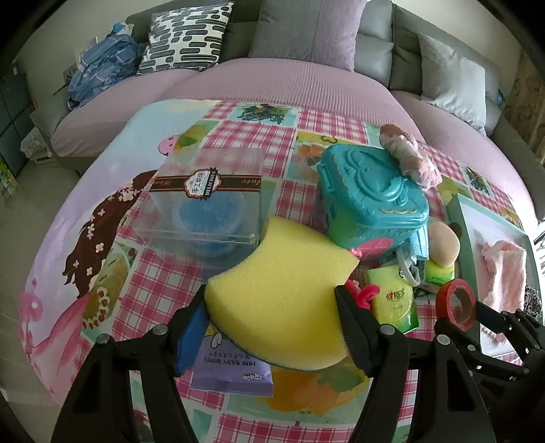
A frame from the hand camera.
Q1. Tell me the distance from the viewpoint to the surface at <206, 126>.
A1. 30.8 centimeters.

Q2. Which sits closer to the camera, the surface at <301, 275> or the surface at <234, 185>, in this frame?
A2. The surface at <301, 275>.

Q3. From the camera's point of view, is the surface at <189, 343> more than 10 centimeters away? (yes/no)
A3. No.

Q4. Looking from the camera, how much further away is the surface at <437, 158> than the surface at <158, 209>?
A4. 16.3 centimeters.

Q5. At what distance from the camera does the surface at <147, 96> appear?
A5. 48.6 centimeters.

